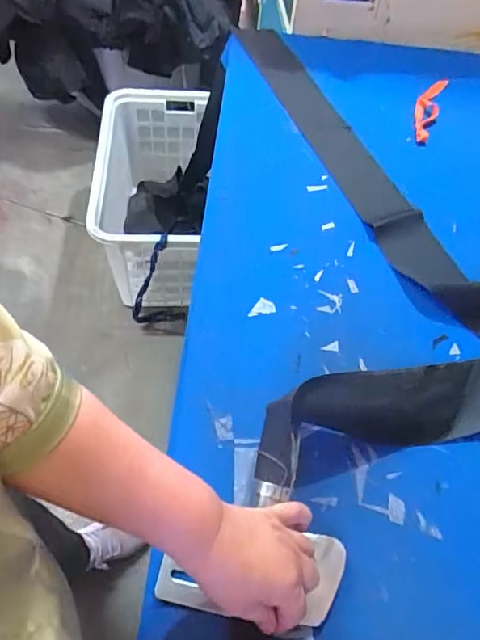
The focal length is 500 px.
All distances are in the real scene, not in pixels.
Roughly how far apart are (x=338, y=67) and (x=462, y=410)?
0.751 meters

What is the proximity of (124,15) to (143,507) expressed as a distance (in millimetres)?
1681

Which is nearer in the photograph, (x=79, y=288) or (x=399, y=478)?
(x=399, y=478)

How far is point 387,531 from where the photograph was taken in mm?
509

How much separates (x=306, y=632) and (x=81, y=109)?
1.947 metres

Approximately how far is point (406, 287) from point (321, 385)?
25.5 centimetres

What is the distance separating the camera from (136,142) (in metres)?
1.793

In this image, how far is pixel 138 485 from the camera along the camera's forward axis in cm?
35.2

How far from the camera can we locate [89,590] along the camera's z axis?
46.45 inches

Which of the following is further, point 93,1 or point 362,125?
point 93,1

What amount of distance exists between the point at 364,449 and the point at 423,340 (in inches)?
7.30

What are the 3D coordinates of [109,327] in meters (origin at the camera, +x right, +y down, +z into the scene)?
(-0.409, 0.024, 1.580)

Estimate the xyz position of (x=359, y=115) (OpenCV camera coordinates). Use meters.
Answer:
(0.221, -0.378, 0.934)

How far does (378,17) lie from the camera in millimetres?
1079

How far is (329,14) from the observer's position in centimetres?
107.0

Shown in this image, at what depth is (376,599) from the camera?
0.474m

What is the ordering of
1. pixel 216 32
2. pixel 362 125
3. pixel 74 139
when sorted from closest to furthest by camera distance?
pixel 362 125
pixel 216 32
pixel 74 139

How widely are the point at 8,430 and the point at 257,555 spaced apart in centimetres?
20.7

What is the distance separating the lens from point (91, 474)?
340 millimetres

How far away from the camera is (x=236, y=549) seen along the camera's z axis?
377 millimetres

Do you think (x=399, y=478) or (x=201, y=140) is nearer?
(x=399, y=478)

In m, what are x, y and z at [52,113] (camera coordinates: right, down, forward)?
(-0.722, -0.794, 1.937)

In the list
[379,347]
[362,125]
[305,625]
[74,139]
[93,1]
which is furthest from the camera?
[74,139]
